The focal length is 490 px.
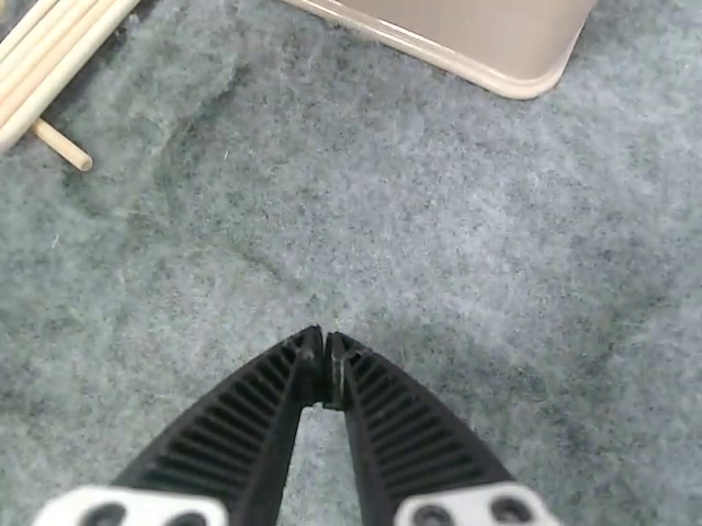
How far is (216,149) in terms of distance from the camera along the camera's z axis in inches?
6.94

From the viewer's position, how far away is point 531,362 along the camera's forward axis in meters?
0.159

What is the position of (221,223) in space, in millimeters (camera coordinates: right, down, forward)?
(-48, -14, 168)

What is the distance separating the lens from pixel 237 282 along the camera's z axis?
16.2 centimetres

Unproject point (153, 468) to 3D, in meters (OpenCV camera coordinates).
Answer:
(-0.034, 0.033, 0.080)

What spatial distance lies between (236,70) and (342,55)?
0.041 metres

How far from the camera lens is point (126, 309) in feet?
0.516

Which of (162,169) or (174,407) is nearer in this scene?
(174,407)

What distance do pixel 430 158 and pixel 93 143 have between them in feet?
0.391

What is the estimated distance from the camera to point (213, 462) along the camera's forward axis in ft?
0.271

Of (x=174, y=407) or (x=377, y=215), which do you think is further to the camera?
(x=377, y=215)

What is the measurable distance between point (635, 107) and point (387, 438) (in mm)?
168

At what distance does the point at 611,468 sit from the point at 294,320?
0.106 metres

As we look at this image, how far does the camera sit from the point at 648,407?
15.5 centimetres

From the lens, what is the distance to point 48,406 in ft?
0.483

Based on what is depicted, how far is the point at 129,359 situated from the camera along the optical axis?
15.3 centimetres

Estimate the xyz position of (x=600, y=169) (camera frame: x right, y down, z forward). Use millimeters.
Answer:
(87, -34, 181)

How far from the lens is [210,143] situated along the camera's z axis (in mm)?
177

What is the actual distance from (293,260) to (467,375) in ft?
0.223

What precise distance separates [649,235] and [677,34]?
0.092 meters
